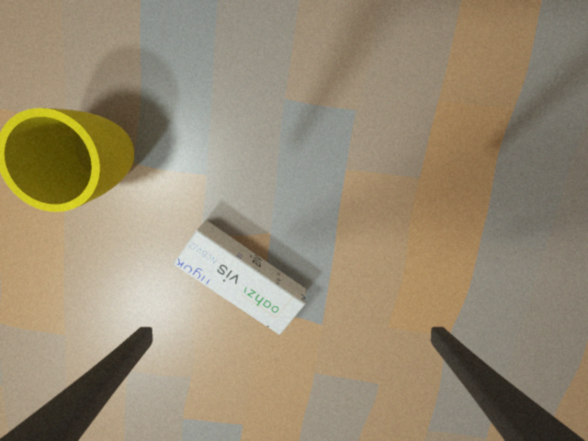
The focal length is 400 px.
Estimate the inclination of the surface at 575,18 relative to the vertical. 90°
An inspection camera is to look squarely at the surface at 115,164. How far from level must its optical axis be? 3°
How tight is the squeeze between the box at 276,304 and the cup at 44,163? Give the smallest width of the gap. 2.0 inches
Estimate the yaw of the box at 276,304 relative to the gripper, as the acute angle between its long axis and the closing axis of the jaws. 36°
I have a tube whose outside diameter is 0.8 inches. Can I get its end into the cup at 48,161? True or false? true
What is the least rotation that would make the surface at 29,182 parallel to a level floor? 89°
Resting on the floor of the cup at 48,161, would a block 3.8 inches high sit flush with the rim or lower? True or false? false
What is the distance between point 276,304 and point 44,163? 5.9 inches
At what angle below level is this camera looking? 75°
